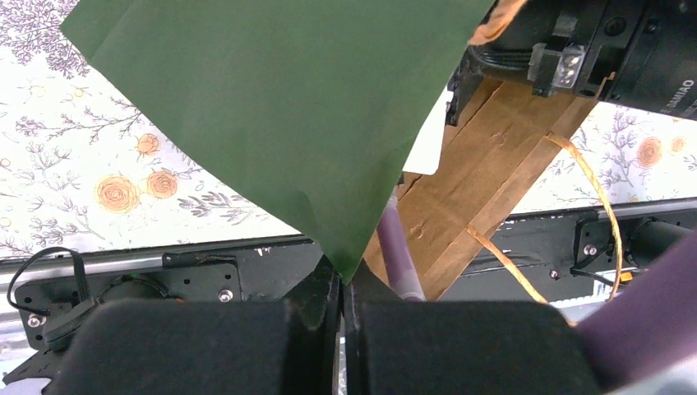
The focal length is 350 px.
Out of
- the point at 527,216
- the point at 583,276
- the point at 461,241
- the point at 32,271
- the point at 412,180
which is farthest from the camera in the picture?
the point at 583,276

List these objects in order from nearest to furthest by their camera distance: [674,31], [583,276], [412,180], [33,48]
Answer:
[674,31], [412,180], [33,48], [583,276]

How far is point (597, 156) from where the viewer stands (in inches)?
16.83

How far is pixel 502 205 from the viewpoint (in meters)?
0.20

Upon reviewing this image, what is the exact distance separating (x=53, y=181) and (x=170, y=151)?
0.11 m

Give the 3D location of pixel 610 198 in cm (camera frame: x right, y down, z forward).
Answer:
(33.1, -0.3, 44.5)

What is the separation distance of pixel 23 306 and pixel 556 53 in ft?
1.52

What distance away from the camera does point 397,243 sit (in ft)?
0.41

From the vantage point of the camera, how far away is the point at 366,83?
0.12 metres

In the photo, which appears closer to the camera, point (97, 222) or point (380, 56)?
point (380, 56)

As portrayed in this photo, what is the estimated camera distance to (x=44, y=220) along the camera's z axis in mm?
323

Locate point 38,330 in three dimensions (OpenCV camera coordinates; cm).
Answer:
(-30.0, 12.4, 33.6)

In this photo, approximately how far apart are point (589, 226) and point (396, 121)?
0.43 metres

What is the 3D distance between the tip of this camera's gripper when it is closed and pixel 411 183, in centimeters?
8.4

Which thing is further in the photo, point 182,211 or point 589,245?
point 589,245

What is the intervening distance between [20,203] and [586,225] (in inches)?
23.78

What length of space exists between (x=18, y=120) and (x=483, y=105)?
37.7 cm

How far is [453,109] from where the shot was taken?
0.17 metres

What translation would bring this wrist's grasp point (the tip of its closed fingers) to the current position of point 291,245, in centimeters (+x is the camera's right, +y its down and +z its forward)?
(-6.0, 2.8, 22.5)

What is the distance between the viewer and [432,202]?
0.680ft

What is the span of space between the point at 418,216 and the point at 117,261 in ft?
1.00

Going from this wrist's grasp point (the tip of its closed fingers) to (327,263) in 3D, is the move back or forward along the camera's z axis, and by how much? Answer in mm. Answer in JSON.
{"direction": "back", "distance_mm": 35}

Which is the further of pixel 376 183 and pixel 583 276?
pixel 583 276

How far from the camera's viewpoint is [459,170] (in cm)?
20.8

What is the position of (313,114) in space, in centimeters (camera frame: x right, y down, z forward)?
(-1.3, -3.0, 12.4)

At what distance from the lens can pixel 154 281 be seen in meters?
0.34

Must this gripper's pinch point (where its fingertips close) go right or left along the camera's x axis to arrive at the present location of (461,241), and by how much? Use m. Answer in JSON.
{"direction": "right", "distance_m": 0.064}
